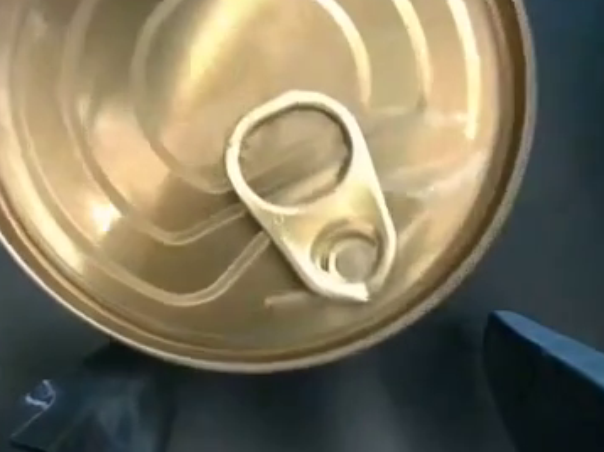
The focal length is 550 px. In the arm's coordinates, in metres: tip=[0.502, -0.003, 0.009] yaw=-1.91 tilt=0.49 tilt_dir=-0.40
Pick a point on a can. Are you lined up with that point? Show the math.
Can: at (231, 134)
Going straight down, the gripper lands at: (351, 345)
Gap right in the picture ≈ -0.023 m
Gap up in the picture ≈ 0.034 m
Picture right, in the arm's axes = (cos(yaw), sin(yaw)) = (cos(-1.91), sin(-1.91)) = (-0.333, -0.943)
Picture up, in the arm's axes = (-sin(yaw), cos(yaw)) = (0.943, -0.333)
Move = gap right · picture right + gap up · picture up = -0.023 · (-0.333, -0.943) + 0.034 · (0.943, -0.333) = (0.040, 0.010) m
Goal = tip + move = (0.502, -0.003) + (0.040, 0.010) = (0.542, 0.007) m
Distance to move = √(0.040² + 0.010²) = 0.041 m
Lined up (within 0.02 m)? 0.041 ≥ 0.02, so no
